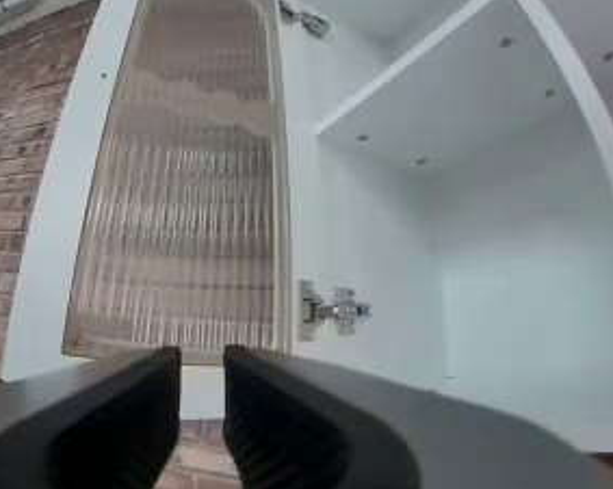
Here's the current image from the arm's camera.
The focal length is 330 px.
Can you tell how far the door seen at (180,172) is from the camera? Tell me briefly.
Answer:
Maybe 11.7 inches.
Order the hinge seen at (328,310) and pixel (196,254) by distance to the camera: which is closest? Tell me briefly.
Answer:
Pixel (196,254), I think.
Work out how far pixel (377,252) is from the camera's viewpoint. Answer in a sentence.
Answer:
That's 17.3 inches.
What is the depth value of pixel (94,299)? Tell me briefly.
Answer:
Close to 9.1 inches.
